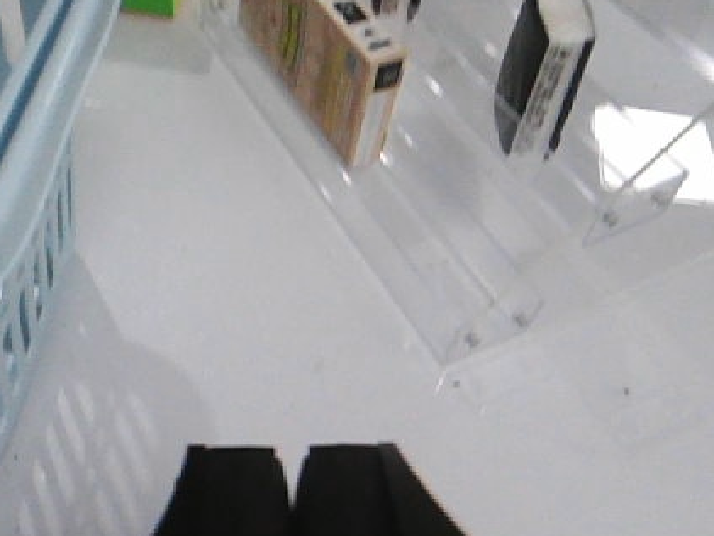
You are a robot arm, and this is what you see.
**Question:** What's the distance from my viewpoint to the tissue located at (x=541, y=63), in cm? Format: JSON
**Answer:** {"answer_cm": 38.4}

**Question:** Let me know whether the point at (x=107, y=250) is farther from the camera than 73 centimetres. Format: JSON
**Answer:** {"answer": false}

**Question:** How much distance separates the camera from the point at (x=343, y=70), in cm? Format: JSON
**Answer:** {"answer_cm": 46.9}

**Question:** How much more remote from the camera is the point at (x=260, y=41) than the point at (x=702, y=358), in cm? Format: JSON
**Answer:** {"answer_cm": 8.3}

**Question:** What's the camera depth reading for the point at (x=226, y=433), in cm? Format: JSON
**Answer:** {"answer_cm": 39.3}

**Question:** What is the Euclidean distance between the tissue located at (x=541, y=63) and the point at (x=358, y=241), in cm? Format: JSON
**Answer:** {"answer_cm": 14.5}

**Question:** Say the depth of the point at (x=696, y=228). Measure in cm. Format: JSON
**Answer:** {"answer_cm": 52.9}

